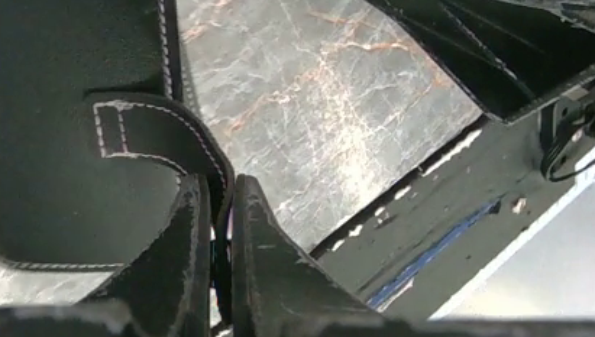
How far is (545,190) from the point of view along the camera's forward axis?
0.436 m

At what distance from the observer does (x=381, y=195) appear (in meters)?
0.336

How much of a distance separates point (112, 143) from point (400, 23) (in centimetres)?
10.9

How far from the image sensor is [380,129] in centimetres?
30.7

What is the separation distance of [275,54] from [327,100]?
0.040 m

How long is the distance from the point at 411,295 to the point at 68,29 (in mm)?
287

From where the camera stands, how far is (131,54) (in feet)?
0.523

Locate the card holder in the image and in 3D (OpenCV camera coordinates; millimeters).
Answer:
[20,71], at (-75, -26, 161)

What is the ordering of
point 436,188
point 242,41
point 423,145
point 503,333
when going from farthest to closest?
point 436,188 → point 423,145 → point 242,41 → point 503,333

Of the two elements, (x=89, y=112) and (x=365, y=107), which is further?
(x=365, y=107)

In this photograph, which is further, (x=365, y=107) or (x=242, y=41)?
(x=365, y=107)

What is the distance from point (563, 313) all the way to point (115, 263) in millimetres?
468

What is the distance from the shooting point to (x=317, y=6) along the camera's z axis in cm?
24.7

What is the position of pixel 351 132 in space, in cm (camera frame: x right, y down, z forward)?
(2.4, -1.7, 29.4)

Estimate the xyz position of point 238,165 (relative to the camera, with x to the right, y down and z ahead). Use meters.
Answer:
(-0.025, -0.002, 0.259)

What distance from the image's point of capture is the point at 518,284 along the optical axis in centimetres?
48.0

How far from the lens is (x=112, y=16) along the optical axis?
0.153 metres

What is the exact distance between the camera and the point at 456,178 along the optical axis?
370 mm
